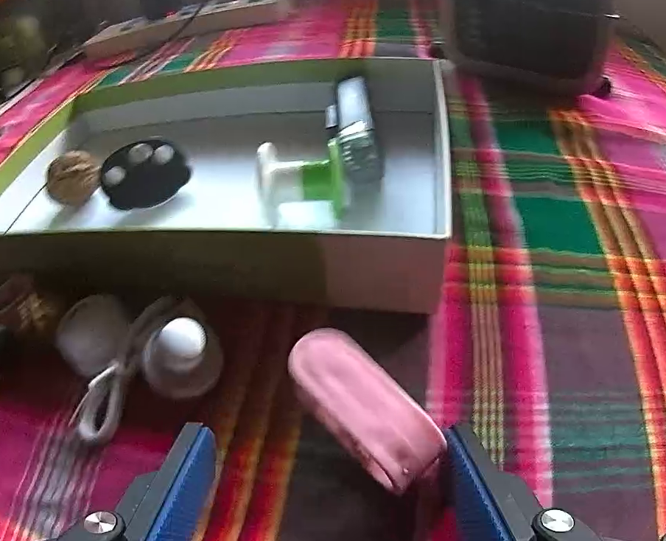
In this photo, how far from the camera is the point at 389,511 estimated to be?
10.9 centimetres

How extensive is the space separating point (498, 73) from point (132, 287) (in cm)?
25.7

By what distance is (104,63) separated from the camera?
0.442m

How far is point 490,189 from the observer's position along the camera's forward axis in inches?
7.83

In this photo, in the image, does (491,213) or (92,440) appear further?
(491,213)

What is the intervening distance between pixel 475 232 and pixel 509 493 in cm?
12.0

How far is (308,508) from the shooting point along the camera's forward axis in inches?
4.39

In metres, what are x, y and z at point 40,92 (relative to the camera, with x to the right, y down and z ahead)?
(-0.339, -0.220, 0.425)

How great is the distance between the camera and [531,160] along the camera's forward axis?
0.704 feet

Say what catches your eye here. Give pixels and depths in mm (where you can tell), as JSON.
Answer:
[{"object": "pink pouch", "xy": [363, 406], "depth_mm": 110}, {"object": "plaid cloth", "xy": [658, 340], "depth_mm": 135}, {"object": "grey heater", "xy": [533, 1], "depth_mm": 226}, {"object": "cord", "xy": [116, 379]}, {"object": "shallow green-rimmed box", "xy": [208, 266], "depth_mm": 149}]

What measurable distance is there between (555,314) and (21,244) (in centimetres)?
21.1

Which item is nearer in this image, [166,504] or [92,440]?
[166,504]

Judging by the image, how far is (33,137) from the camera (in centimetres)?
23.1

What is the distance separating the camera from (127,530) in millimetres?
67

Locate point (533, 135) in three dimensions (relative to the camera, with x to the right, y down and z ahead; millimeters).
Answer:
(112, -78, 231)

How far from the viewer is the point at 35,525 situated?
0.107m

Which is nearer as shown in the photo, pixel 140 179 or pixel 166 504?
pixel 166 504

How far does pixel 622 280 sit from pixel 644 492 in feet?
0.283
